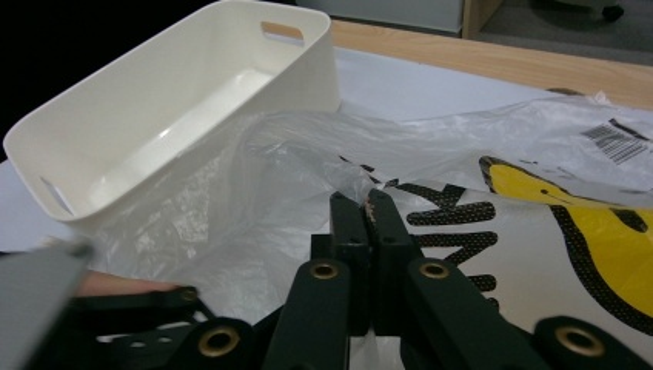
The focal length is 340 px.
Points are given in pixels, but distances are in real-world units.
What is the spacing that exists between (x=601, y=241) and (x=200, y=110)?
1.351 ft

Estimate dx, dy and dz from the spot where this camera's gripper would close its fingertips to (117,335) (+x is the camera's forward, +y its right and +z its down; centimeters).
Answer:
(3.8, -10.3, 6.2)

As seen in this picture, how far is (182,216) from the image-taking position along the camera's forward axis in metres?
0.248

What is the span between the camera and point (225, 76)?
1.452 feet

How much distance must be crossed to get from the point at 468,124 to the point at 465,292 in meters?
0.255

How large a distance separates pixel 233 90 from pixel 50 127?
7.82 inches

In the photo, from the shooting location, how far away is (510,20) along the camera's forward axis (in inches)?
57.80

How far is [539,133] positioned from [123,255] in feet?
1.085

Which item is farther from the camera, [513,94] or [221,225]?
[513,94]

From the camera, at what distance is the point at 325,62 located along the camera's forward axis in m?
0.303

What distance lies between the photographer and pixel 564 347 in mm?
51

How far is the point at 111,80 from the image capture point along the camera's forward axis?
13.87 inches

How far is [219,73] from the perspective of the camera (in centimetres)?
43.4

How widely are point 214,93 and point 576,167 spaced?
398 millimetres

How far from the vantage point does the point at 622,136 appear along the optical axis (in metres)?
0.248

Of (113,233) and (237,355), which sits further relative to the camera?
(113,233)

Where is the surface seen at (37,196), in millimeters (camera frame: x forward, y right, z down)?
(230, -199, 8)

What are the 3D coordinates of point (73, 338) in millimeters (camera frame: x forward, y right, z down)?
(130, -99, 60)

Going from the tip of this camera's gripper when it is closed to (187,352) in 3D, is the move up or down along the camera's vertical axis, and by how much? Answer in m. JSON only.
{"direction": "down", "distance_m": 0.020}

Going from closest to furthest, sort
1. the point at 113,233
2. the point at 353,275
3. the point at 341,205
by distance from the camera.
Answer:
the point at 353,275, the point at 341,205, the point at 113,233

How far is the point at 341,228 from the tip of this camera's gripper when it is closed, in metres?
0.030

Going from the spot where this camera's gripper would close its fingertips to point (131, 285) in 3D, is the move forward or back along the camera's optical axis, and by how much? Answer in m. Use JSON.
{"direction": "forward", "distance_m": 0.046}

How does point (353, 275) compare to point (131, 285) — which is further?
point (131, 285)

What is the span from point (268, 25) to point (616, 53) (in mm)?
1398

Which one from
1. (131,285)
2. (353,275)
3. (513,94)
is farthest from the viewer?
(513,94)

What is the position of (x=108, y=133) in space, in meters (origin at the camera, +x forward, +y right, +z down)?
(0.366, -0.239, -0.056)

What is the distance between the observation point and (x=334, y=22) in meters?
0.537
